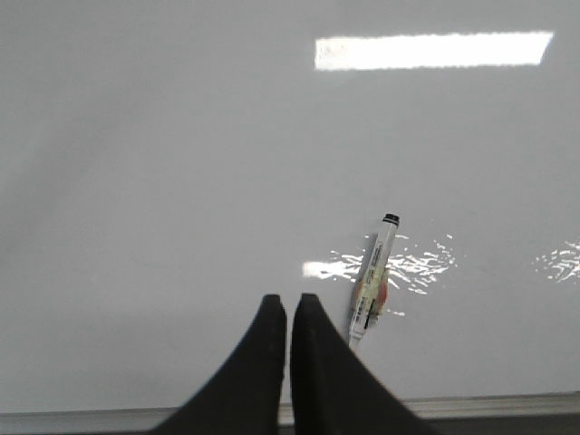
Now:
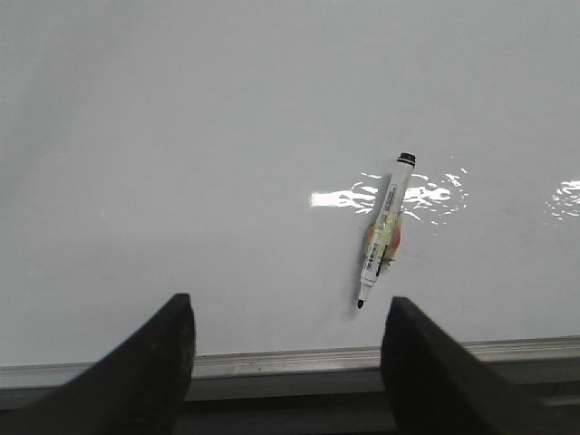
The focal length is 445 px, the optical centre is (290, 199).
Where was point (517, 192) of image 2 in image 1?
[494, 253]
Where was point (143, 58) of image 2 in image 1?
[157, 127]
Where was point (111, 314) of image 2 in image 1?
[110, 363]
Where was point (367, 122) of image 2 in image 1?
[356, 187]
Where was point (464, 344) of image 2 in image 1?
[451, 401]
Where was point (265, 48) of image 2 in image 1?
[265, 121]
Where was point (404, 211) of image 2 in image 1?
[390, 268]
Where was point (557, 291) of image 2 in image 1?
[537, 349]
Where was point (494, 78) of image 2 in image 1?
[468, 151]
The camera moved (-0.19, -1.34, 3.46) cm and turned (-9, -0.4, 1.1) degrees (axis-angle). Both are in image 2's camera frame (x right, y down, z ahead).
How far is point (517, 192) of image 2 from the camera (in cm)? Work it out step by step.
In image 1: (494, 253)
Lens distortion: small
With the camera's turn undone = (494, 253) rotated by (9, 0.4, -1.1) degrees = (497, 179)
Parallax in x = 497 - 517 = -20 px
Pixels from centre = 497 - 290 = 207 px
Depth = (focal length × move right - pixels from centre × move ahead) / parallax = (445 × (-0.19) - 207 × 3.46) / (-20) = (-84.55 - 716.22) / (-20) = -800.77 / (-20) = 40.0 cm
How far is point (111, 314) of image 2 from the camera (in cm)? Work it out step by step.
In image 1: (110, 363)
Lens distortion: small
With the camera's turn undone = (110, 363) rotated by (9, 0.4, -1.1) degrees = (124, 290)
Parallax in y = 290 - 314 = -24 px
Pixels from centre = 290 - 199 = 91 px
Depth = (focal length × move down - pixels from centre × move ahead) / parallax = (445 × (-1.34) - 91 × 3.46) / (-24) = (-596.3 - 314.86) / (-24) = -911.16 / (-24) = 38.0 cm
